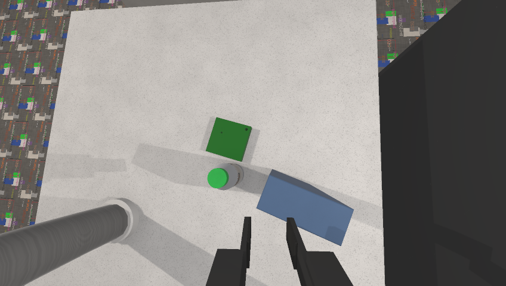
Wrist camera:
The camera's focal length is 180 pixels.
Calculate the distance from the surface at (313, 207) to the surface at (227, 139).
248 millimetres.
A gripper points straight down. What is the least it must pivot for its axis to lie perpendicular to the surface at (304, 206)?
0°.
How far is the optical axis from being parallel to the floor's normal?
10°.
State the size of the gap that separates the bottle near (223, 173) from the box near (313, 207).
49 millimetres.
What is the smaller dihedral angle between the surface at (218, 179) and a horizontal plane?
0°.
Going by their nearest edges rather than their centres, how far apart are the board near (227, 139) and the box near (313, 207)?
64 millimetres.
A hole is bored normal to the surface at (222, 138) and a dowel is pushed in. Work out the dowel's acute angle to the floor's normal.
0°.
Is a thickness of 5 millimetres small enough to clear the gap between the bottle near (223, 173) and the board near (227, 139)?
Yep.
